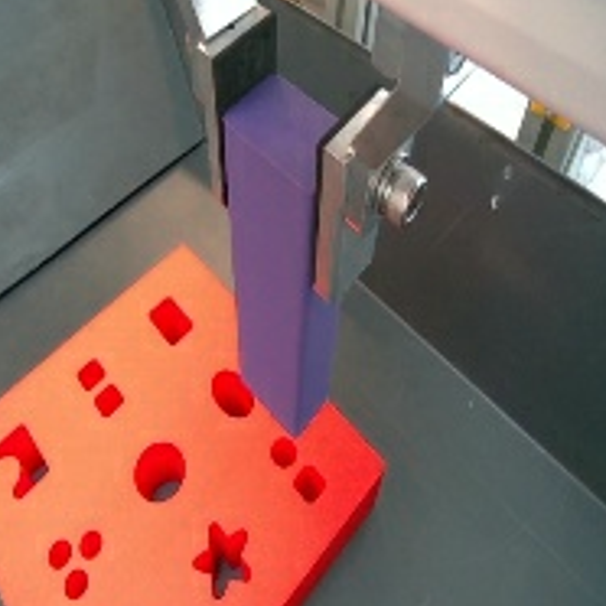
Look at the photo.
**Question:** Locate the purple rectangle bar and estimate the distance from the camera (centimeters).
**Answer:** (281, 268), 14cm

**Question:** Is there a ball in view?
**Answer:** nope

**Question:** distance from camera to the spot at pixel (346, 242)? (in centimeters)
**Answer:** 13cm, roughly.

